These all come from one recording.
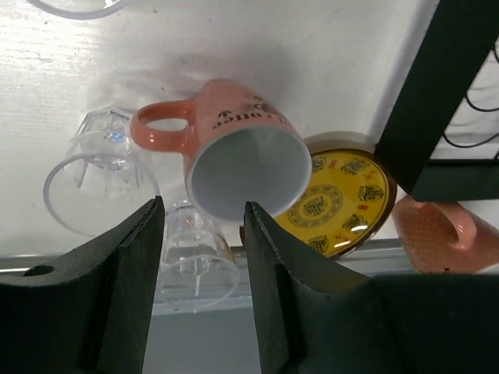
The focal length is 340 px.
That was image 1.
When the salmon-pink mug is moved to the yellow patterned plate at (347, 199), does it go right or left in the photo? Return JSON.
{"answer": "right"}
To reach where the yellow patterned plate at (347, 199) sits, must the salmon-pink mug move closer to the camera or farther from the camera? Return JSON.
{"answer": "farther"}
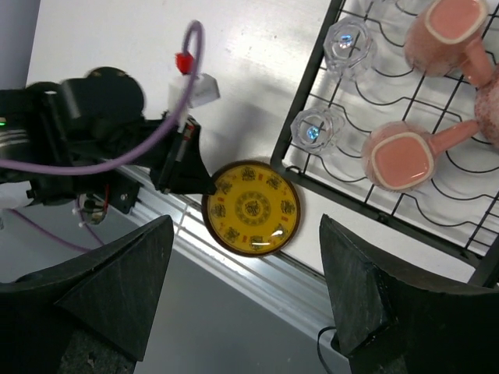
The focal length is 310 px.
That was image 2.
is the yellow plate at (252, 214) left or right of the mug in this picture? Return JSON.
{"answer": "left"}
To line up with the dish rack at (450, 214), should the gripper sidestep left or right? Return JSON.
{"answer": "right"}
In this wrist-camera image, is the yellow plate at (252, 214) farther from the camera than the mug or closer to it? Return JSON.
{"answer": "farther"}
